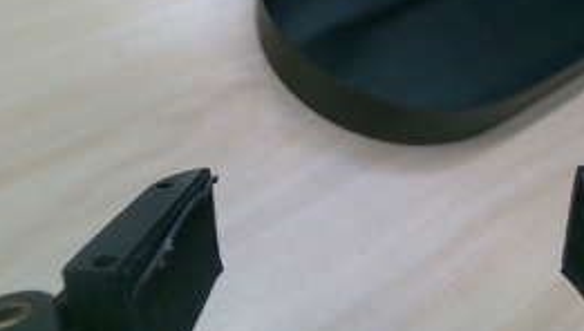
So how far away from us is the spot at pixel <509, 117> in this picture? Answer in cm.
22.0cm
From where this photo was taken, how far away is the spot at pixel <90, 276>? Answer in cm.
6.7cm
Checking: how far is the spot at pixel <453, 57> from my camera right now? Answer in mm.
239mm
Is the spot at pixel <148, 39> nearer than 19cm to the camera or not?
no
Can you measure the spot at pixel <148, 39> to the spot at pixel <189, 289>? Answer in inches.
6.9in
